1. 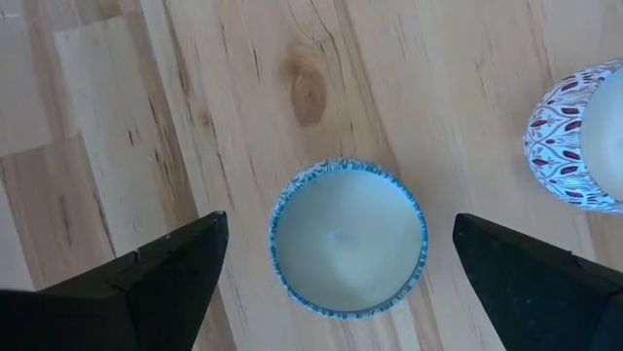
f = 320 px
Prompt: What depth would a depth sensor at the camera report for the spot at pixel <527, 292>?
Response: roughly 3.0 inches

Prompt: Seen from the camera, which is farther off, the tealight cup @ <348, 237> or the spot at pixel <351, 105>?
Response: the spot at pixel <351, 105>

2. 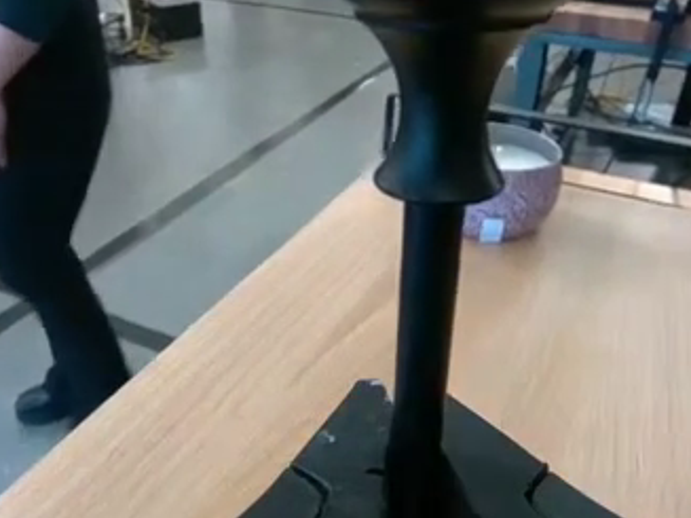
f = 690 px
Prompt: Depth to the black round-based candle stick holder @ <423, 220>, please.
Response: roughly 3.1 inches

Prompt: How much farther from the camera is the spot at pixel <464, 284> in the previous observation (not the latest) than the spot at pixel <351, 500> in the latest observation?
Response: 3.4 inches

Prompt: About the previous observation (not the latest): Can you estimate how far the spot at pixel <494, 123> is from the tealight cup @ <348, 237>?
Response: roughly 3.7 inches

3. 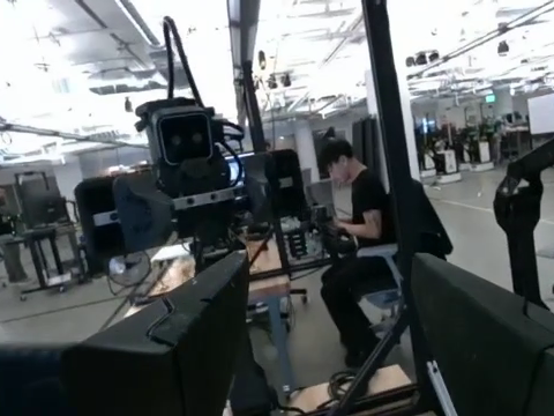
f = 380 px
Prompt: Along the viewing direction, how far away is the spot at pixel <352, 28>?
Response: roughly 193.6 inches

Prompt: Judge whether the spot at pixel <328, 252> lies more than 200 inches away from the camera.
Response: no

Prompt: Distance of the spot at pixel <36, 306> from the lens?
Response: roughly 193.4 inches

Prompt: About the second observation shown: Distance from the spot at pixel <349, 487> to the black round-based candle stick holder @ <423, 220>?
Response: roughly 1.2 inches

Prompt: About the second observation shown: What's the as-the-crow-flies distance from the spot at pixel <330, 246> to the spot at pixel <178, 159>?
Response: roughly 106.3 inches

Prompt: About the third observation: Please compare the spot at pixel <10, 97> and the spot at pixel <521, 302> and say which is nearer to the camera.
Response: the spot at pixel <521, 302>

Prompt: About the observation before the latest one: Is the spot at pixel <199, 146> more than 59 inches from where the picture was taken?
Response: yes

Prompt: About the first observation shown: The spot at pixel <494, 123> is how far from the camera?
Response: roughly 6.0 inches

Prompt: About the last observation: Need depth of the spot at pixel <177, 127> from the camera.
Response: roughly 13.3 inches

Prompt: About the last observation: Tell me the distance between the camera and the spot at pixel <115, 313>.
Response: roughly 163.7 inches

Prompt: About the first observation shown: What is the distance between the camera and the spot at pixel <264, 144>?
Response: roughly 6.0 inches

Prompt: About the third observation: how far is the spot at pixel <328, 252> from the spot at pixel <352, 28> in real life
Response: roughly 154.5 inches

